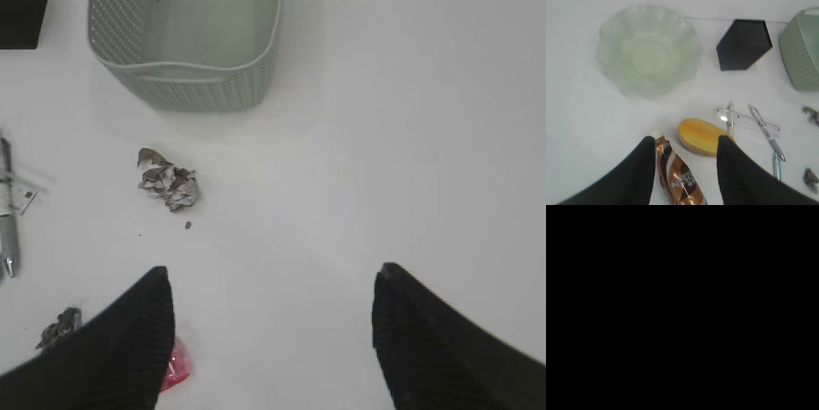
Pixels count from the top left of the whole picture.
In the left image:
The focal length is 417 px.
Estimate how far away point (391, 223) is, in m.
0.37
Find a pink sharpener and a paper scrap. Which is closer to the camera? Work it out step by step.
Pink sharpener: pixel (175, 374), depth ≈ 32.1 cm
Paper scrap: pixel (168, 183), depth ≈ 36.8 cm
Depths: 32.1 < 36.8
Answer: pink sharpener
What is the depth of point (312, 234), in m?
0.37
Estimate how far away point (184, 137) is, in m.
0.40
